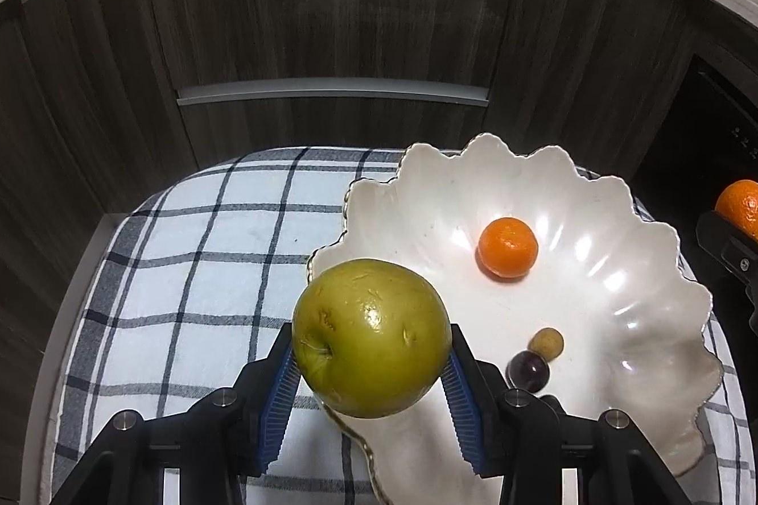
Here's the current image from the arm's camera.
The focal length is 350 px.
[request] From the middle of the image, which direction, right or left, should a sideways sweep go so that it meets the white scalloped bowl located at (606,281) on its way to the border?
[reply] right
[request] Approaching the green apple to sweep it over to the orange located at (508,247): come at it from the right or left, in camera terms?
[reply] left
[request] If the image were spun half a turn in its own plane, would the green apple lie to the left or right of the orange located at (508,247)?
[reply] right
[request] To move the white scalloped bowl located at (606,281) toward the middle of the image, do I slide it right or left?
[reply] left
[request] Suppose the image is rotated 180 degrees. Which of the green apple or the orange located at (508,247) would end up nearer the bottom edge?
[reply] the orange
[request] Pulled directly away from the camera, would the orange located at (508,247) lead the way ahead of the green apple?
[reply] yes
